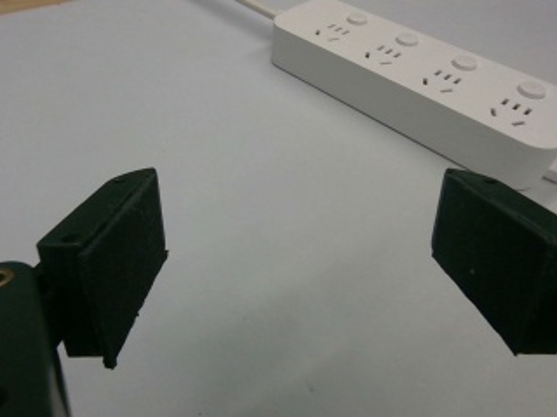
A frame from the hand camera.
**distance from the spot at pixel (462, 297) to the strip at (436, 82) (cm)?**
Roughly 12.9 centimetres.

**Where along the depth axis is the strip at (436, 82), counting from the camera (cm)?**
Roughly 22.6 centimetres.

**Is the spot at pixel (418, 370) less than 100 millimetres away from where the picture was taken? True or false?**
False.

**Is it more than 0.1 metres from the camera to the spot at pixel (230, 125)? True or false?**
True.

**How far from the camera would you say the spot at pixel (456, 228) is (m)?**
Roughly 0.099 metres.

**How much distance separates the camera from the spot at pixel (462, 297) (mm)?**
Roughly 169 millimetres.

